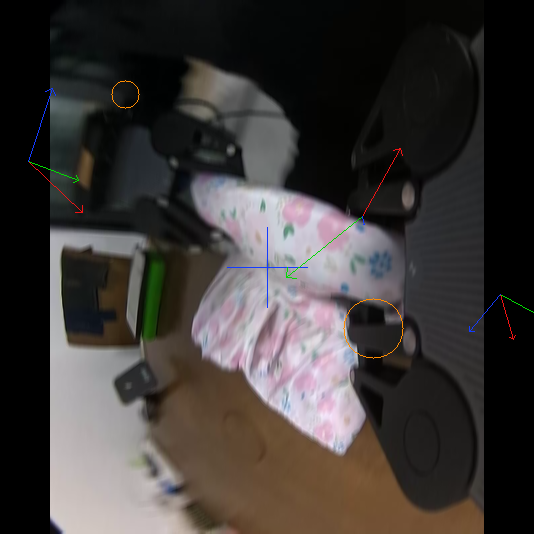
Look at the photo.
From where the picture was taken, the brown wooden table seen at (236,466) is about 0.281 m away.
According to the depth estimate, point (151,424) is 0.512 m from the camera.
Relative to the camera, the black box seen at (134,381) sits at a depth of 0.370 m.
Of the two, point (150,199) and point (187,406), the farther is point (187,406).
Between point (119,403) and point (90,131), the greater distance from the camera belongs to point (119,403).
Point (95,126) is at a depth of 0.145 m.
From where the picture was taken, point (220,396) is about 0.296 m away.
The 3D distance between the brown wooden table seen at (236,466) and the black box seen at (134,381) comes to 0.235 m.
